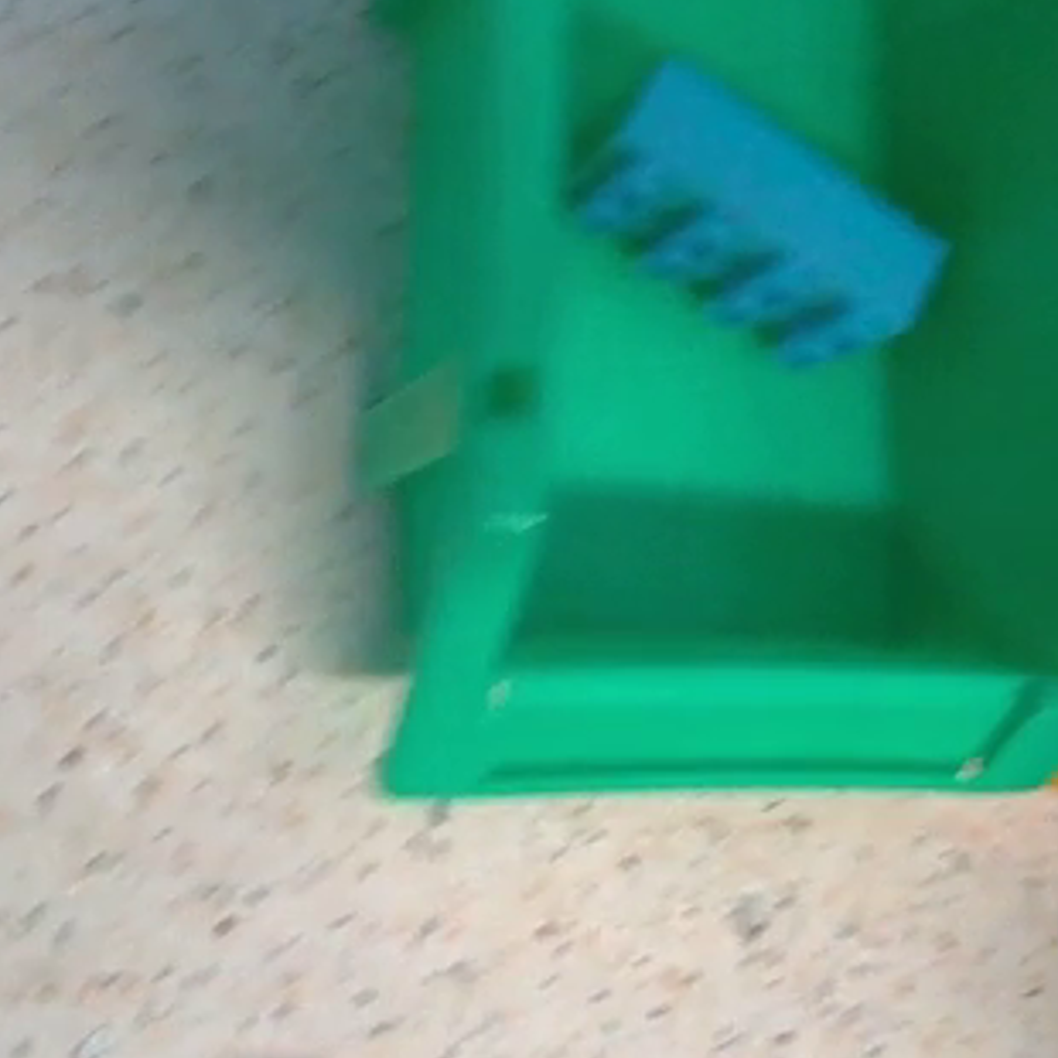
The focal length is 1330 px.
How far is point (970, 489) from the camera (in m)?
0.240
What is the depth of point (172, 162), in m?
0.243
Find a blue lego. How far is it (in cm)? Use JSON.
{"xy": [745, 216], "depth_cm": 23.4}
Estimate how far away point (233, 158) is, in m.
0.246
